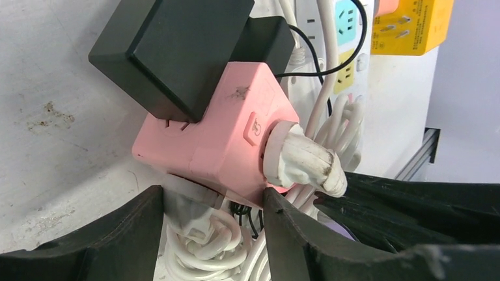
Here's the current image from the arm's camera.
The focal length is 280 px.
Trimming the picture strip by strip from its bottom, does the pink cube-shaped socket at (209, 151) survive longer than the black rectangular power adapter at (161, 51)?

no

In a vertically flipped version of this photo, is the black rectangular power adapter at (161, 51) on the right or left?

left

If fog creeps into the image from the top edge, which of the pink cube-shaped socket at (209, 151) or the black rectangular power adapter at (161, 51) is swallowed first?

the black rectangular power adapter

